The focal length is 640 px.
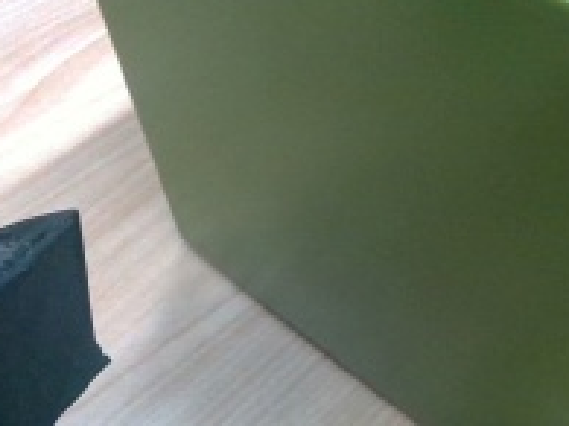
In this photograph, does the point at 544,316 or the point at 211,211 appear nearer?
the point at 544,316

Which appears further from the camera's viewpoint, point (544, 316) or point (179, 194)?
point (179, 194)

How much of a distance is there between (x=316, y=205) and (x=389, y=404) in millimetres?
71

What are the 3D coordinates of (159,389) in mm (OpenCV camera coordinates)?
(-34, 49, 178)

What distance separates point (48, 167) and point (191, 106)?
0.376ft

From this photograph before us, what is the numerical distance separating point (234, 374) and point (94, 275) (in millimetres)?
58

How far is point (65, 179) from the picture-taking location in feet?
0.756

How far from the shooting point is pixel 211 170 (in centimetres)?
15.4

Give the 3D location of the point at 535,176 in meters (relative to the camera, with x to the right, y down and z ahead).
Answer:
(0.033, -0.005, 0.079)

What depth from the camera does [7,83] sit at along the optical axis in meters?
0.266

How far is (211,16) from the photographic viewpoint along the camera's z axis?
4.42 inches

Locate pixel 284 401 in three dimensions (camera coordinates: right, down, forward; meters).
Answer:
(0.000, 0.051, 0.173)

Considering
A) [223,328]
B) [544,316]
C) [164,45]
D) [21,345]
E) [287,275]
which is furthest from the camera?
[223,328]

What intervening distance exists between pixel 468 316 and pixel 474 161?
0.038 metres

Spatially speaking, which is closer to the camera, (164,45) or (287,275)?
(164,45)

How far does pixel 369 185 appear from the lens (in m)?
0.096

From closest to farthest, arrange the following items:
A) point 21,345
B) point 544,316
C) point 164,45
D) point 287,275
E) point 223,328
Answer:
point 21,345
point 544,316
point 164,45
point 287,275
point 223,328

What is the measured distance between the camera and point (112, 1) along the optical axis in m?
0.136

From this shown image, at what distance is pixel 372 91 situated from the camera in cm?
8.5

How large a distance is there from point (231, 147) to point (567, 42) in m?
0.084

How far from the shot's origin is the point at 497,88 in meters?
0.076

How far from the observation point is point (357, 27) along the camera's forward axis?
0.087m

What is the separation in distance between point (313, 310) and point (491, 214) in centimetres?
8.9
